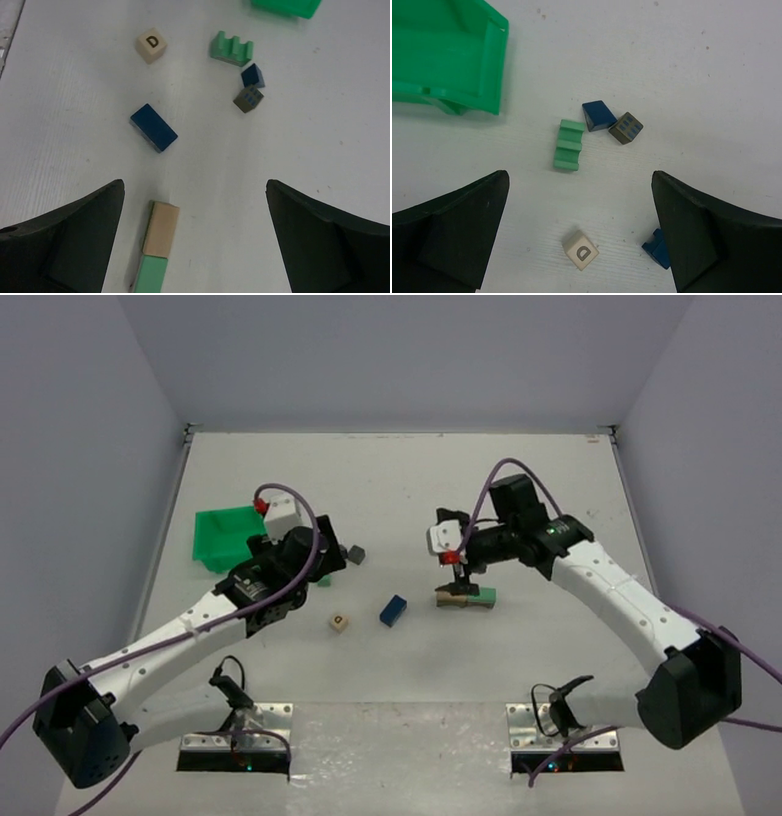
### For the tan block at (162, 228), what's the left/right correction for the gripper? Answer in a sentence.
The off-center distance of the tan block at (162, 228) from the gripper centerline is 1.6 inches to the left.

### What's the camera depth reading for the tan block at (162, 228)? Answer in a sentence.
Along the camera's viewing axis, the tan block at (162, 228) is 10.8 inches out.

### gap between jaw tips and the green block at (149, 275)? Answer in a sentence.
From the end effector fingertips to the green block at (149, 275) it is 6.9 inches.

